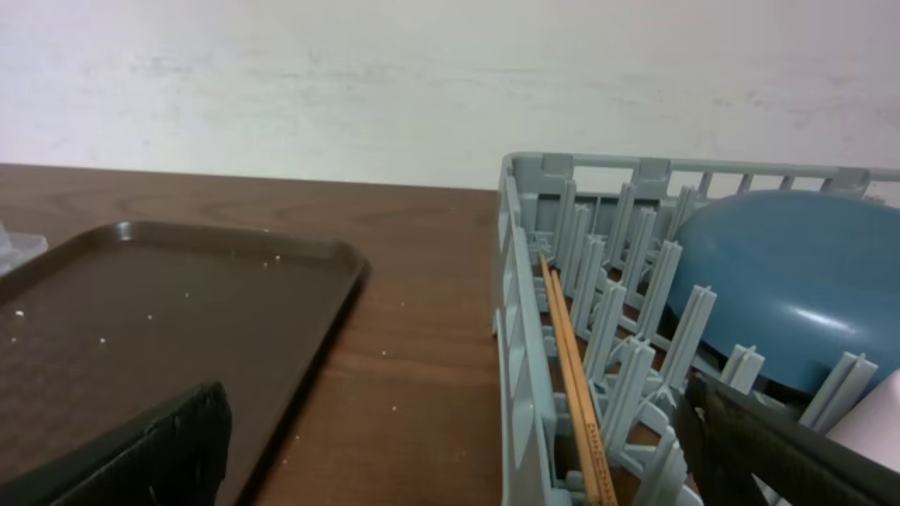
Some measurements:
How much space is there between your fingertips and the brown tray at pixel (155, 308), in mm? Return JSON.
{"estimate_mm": 376}

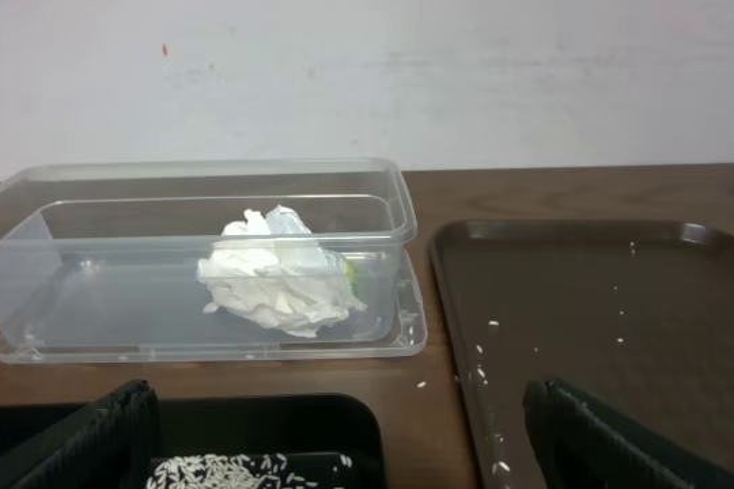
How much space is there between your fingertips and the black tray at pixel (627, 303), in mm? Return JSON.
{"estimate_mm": 359}

